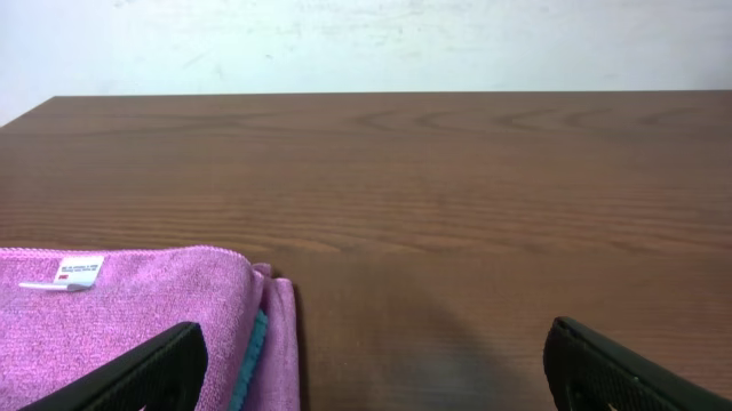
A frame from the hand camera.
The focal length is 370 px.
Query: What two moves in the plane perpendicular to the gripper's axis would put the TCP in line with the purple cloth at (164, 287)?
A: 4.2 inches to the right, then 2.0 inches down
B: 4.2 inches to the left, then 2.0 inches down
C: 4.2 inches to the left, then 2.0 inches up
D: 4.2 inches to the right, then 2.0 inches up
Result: B: 4.2 inches to the left, then 2.0 inches down
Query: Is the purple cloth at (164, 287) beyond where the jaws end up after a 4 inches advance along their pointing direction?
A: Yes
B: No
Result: B: No
